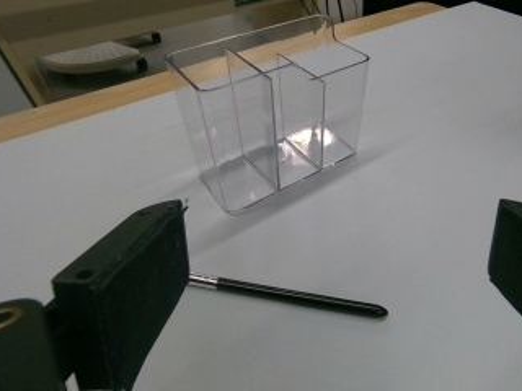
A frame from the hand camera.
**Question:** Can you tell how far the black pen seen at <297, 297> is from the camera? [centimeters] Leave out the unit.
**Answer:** 21.0

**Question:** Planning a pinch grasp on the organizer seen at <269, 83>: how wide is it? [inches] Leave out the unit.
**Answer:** 5.1

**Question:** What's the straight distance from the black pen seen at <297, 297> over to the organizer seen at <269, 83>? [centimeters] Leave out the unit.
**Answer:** 12.8

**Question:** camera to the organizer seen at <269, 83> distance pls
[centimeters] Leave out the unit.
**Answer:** 21.0

